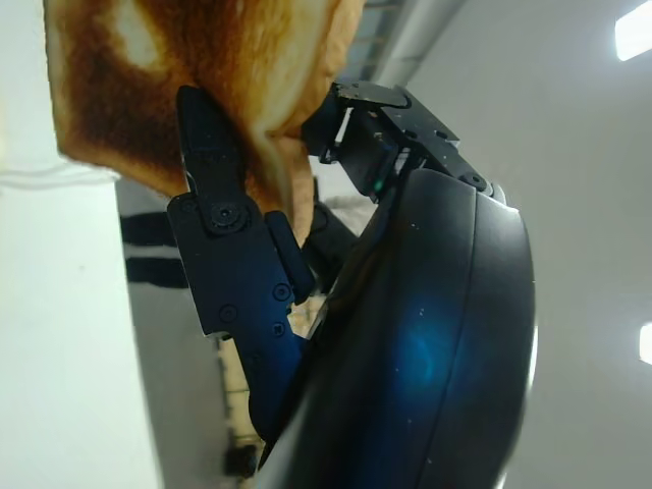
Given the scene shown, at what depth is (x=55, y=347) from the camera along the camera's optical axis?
1.156 ft

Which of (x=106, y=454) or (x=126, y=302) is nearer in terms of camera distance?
(x=106, y=454)

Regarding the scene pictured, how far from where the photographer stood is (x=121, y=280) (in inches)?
19.28

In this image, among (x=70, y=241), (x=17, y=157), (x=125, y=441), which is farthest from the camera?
(x=125, y=441)

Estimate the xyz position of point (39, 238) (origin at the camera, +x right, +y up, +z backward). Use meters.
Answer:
(-0.313, 0.000, -0.342)

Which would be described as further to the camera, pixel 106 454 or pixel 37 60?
pixel 106 454

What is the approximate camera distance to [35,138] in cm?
34.9

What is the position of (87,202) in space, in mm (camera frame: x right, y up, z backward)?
(-319, 52, -426)

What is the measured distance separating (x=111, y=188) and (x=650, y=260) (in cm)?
263.5

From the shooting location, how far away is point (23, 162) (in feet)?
1.088

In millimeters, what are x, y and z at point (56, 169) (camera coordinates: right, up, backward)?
(-323, 87, -378)

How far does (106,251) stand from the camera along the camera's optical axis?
45.8 cm

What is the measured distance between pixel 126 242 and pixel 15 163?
8.10 inches

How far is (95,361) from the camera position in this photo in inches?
16.38

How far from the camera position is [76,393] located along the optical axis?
37.6 centimetres

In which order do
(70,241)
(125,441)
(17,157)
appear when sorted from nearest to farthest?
(17,157) < (70,241) < (125,441)

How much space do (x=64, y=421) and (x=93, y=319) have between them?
0.406ft

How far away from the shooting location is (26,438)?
11.85 inches

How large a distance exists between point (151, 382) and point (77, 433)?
173mm

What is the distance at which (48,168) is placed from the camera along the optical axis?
0.364m

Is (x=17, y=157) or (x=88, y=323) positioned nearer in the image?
(x=17, y=157)

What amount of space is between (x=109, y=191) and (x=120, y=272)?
5.13 inches

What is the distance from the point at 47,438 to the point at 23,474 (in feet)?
0.131
